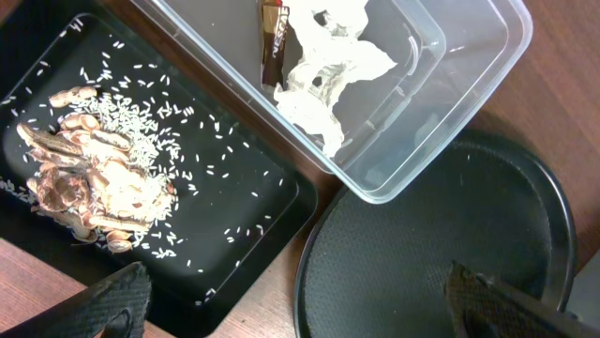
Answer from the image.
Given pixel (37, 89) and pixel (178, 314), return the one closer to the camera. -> pixel (37, 89)
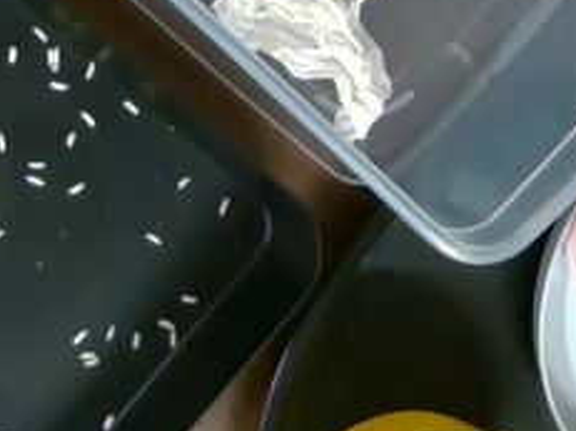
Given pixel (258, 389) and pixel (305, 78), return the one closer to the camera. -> pixel (305, 78)
